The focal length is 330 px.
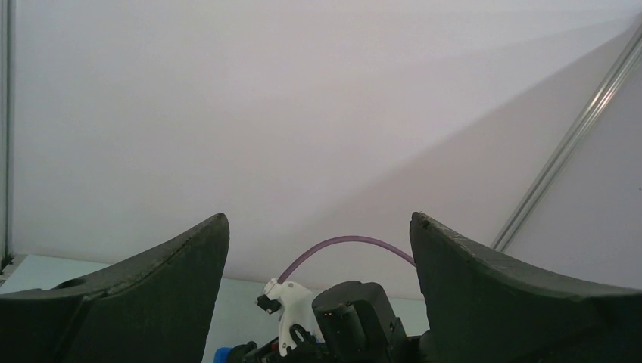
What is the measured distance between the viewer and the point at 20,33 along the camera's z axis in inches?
19.62

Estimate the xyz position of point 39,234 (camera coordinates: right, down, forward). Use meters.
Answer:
(-0.571, 0.105, 0.650)

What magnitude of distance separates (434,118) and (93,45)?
66.0 cm

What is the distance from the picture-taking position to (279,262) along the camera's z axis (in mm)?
821

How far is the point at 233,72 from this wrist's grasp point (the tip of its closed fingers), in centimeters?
51.5

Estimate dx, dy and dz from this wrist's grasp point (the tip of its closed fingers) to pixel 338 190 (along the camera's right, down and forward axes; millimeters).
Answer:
(37, 0, 612)

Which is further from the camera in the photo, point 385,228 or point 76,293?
point 385,228

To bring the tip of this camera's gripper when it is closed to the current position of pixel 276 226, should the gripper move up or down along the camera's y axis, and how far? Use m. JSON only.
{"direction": "down", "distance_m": 0.086}

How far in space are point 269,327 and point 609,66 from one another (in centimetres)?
99.6

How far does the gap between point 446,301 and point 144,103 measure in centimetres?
62.4

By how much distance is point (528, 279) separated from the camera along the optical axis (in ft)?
0.243

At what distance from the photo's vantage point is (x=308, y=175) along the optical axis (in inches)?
28.54

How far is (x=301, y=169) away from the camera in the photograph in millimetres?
714

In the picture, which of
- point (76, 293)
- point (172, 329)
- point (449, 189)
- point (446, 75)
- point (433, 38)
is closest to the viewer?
point (76, 293)

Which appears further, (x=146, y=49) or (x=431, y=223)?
(x=146, y=49)

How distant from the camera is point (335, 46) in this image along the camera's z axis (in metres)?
0.604

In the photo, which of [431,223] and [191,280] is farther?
[431,223]

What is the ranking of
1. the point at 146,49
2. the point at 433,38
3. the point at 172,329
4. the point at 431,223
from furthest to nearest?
the point at 433,38
the point at 146,49
the point at 431,223
the point at 172,329

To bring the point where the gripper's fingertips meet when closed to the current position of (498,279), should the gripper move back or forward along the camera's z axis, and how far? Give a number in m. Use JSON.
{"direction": "back", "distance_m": 0.072}

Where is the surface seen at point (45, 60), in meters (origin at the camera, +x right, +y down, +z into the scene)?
(-0.448, -0.197, 0.521)

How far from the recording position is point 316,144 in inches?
27.31

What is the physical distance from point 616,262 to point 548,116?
362mm

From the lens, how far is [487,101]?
73.7 centimetres

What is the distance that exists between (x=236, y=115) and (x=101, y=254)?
1.414 feet

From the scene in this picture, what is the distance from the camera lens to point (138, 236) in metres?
0.700

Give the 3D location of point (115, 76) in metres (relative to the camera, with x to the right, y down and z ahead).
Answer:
(-0.355, -0.183, 0.552)

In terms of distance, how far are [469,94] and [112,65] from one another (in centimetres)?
70.3
